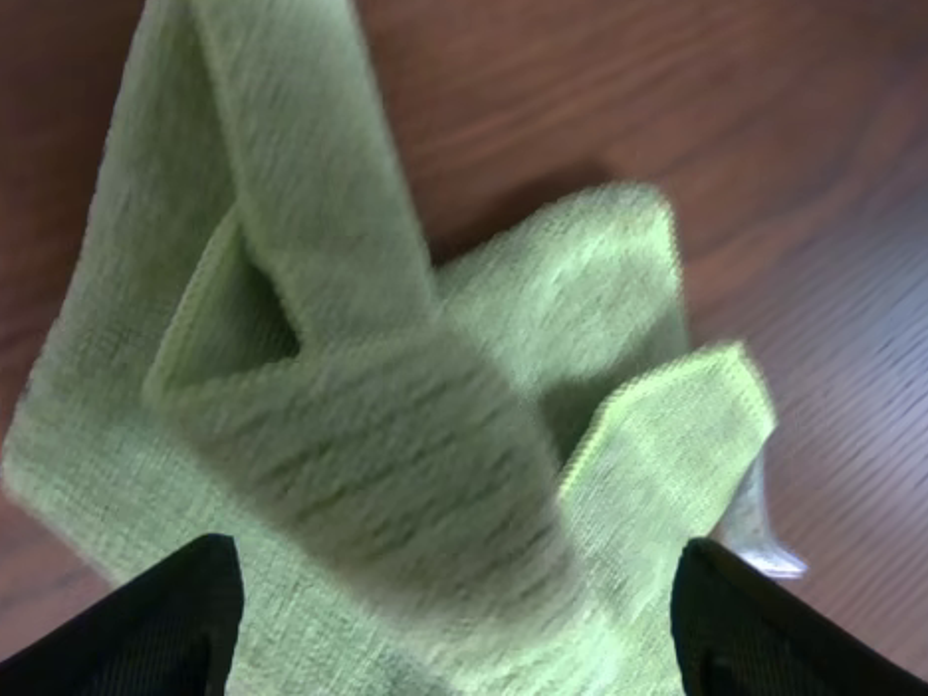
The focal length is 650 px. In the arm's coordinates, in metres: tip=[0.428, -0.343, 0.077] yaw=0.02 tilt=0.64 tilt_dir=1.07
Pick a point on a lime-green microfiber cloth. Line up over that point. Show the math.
Lime-green microfiber cloth: pixel (457, 439)
Going straight down, the gripper lands at: (417, 546)
Gap right in the image ≈ 0.006 m
Gap up in the image ≈ 0.018 m
Image right, in the arm's axes = (cos(yaw), sin(yaw)) = (cos(0.02), sin(0.02)) = (1.000, 0.020)
Image up, in the arm's axes = (-sin(yaw), cos(yaw)) = (-0.020, 1.000)
Move = gap right * image right + gap up * image up = 0.006 * (1.000, 0.020) + 0.018 * (-0.020, 1.000) = (0.006, 0.018) m
Goal = tip + move = (0.428, -0.343) + (0.006, 0.018) = (0.434, -0.325) m
Distance to move = sqrt(0.006^2 + 0.018^2) = 0.019 m
Lined up already (within 0.02 m)? 0.019 < 0.02, so yes
